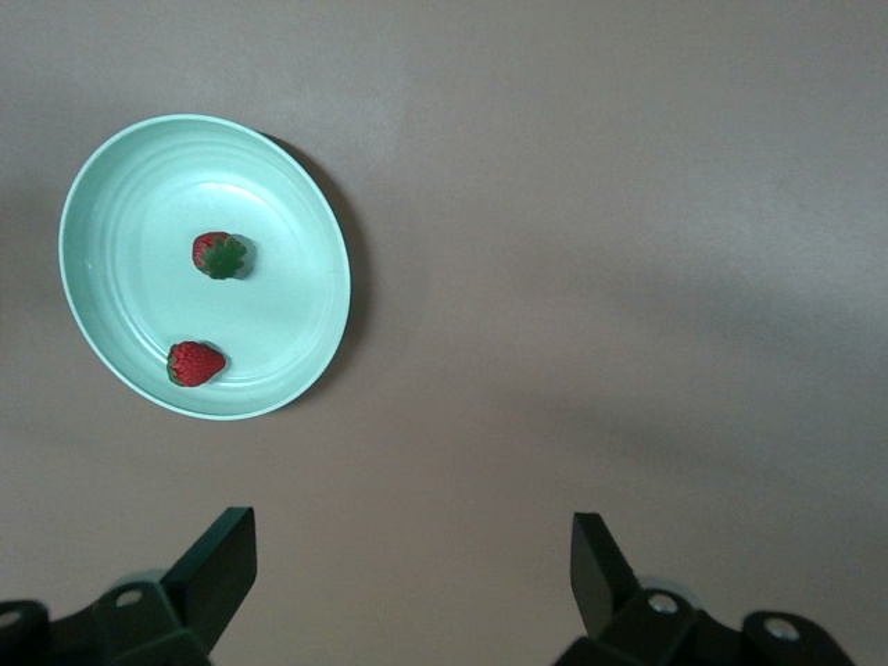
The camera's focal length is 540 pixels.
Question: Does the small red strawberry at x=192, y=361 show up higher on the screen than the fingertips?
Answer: Yes.

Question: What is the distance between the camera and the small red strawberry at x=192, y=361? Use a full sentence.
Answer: The distance between the lens and the small red strawberry at x=192, y=361 is 0.364 m.

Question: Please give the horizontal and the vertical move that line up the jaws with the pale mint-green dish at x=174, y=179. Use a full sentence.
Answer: The planar move that aligns the end effector with the pale mint-green dish is 0.170 m to the left and 0.150 m up.

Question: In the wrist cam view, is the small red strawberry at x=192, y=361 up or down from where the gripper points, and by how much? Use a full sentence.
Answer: Aligning the fingers with the small red strawberry at x=192, y=361, as seen in the wrist camera, takes a vertical move of 0.029 m up.

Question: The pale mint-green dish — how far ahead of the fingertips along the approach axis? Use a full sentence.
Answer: The approach depth from the fingertips to the pale mint-green dish is about 0.200 m.

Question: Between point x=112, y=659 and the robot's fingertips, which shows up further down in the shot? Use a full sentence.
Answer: Point x=112, y=659 is further down in the shot.

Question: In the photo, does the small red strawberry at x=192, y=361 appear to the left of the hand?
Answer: yes

